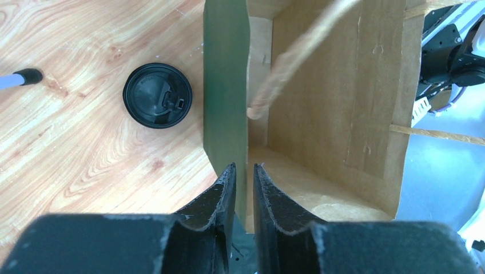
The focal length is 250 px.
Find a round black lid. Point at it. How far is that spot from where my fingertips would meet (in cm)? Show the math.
Where the fingertips would meet: pixel (244, 168), depth ~ 14.9 cm
Round black lid: pixel (157, 91), depth ~ 35.3 cm
Ahead = object depth - fingertip depth = 35.3 - 14.9 = 20.4 cm
Right of the fingertips ~ -12.6 cm
Down from the fingertips ~ -8.7 cm
Straight-line distance = sqrt(ahead**2 + right**2 + down**2) = sqrt(20.4**2 + (-12.6)**2 + (-8.7)**2) = 25.5 cm
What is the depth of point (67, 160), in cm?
34.7
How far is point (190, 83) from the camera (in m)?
0.376
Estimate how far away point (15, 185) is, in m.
0.334
